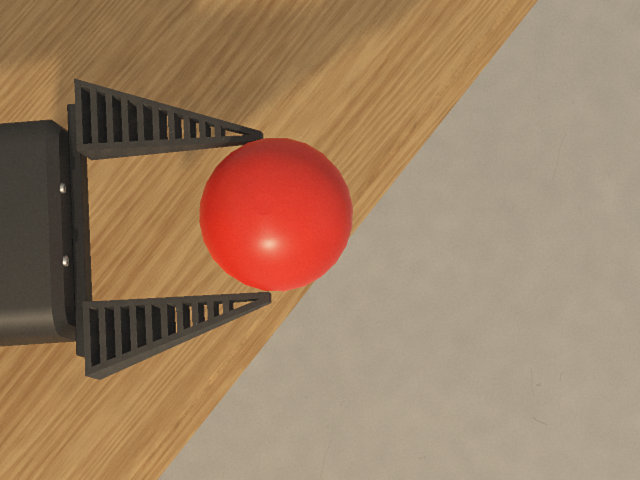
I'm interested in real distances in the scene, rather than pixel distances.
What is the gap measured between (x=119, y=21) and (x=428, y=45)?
0.578ft

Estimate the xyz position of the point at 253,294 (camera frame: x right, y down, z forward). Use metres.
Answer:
(-0.031, 0.025, 1.032)

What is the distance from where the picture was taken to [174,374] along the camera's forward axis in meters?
1.158

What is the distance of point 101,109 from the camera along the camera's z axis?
1.054m

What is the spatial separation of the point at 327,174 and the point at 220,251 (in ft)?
0.197

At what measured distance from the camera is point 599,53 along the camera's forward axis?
6.960ft

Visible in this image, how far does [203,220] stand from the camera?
1.022m

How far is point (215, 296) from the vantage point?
103.2 centimetres

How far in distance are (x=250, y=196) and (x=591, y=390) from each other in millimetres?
1003

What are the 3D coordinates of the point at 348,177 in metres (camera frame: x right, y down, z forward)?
(0.015, -0.034, 1.206)

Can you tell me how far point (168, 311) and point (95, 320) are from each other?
3.6 cm

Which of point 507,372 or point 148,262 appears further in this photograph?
point 507,372

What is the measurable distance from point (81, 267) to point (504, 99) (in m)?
1.109

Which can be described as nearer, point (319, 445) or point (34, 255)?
point (34, 255)

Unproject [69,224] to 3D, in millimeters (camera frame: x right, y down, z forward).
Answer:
(-117, -7, 1043)

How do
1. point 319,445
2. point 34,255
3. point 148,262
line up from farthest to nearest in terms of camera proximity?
1. point 319,445
2. point 148,262
3. point 34,255

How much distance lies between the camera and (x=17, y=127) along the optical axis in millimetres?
1036

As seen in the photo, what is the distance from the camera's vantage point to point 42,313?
1020 mm

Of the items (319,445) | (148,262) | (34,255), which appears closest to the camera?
(34,255)

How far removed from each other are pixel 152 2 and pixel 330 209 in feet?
0.996

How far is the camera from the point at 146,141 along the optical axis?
104.2 cm

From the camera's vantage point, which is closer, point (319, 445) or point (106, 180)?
point (106, 180)

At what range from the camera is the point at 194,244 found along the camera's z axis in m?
1.193
